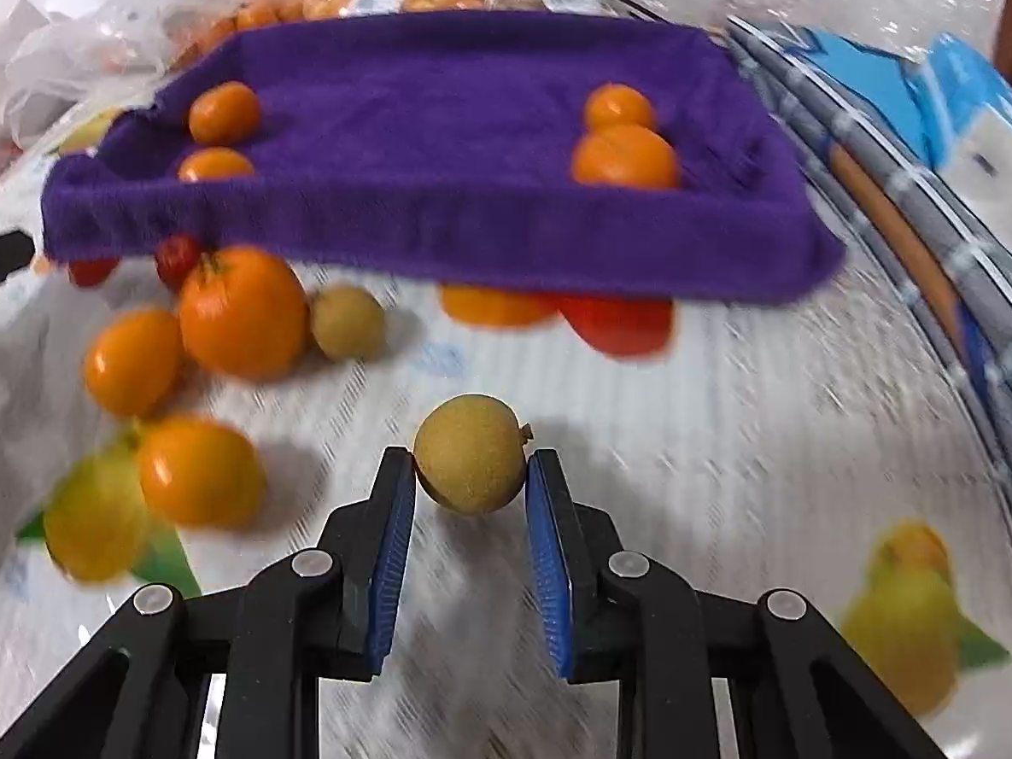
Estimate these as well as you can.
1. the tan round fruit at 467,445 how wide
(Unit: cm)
2.5 cm
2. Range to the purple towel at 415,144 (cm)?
24.2 cm
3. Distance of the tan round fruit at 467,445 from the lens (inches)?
4.3 in
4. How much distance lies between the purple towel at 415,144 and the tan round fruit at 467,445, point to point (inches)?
6.9 in
